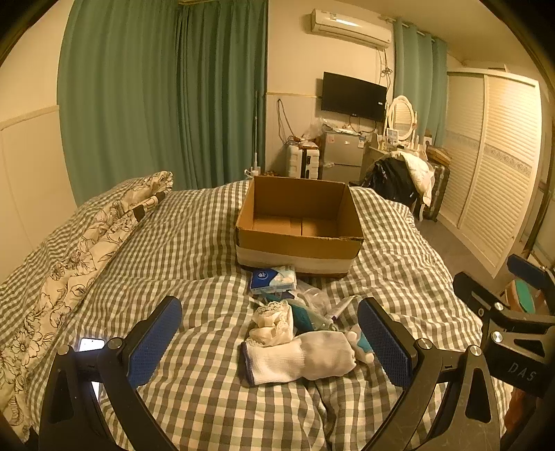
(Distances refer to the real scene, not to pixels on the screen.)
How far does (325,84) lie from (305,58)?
1.164 feet

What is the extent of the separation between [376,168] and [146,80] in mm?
1779

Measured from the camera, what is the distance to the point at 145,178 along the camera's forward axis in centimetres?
62.2

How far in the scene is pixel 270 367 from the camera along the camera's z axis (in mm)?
190

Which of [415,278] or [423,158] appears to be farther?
[423,158]

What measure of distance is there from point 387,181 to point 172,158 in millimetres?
1862

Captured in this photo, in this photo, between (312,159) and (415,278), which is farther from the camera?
(312,159)

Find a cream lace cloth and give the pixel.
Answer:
(272, 324)

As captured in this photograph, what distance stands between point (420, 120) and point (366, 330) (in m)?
2.738

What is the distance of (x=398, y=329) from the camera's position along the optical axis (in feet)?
0.235

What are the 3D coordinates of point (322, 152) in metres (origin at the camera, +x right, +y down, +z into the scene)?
(0.483, -0.773, 1.789)

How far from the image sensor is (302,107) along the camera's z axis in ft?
6.076

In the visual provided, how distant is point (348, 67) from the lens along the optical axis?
5.131 feet

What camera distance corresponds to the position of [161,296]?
1.121 feet

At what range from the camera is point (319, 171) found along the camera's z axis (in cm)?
189.4

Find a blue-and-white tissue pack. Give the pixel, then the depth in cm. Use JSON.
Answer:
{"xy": [273, 278], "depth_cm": 33.7}

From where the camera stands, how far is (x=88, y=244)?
38.9 centimetres

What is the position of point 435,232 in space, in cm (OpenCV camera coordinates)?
(181.8, -5.2, 182.0)

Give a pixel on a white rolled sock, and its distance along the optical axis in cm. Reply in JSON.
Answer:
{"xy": [300, 357], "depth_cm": 19.8}

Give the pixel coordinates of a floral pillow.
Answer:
(80, 250)

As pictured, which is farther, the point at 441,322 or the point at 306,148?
the point at 306,148

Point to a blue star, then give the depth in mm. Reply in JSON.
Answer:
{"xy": [361, 345], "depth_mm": 204}

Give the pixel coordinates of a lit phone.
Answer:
[91, 345]
